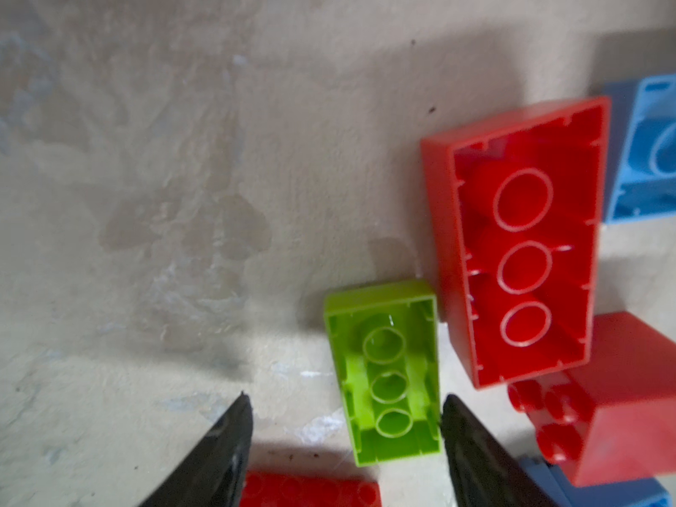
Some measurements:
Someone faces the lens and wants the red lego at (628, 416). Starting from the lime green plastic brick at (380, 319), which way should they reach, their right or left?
left

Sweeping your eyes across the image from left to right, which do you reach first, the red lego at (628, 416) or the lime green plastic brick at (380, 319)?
the lime green plastic brick

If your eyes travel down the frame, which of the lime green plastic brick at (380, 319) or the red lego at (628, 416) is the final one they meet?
the red lego

